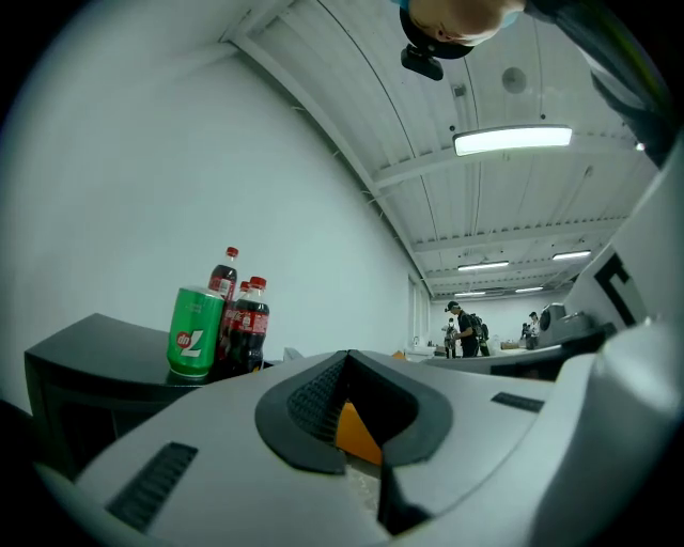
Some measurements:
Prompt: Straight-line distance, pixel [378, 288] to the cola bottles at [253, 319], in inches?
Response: 70.7 inches

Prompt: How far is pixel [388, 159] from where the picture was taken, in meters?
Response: 1.548 meters

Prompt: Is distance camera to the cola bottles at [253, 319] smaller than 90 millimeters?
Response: No

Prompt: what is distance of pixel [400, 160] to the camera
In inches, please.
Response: 60.4 inches

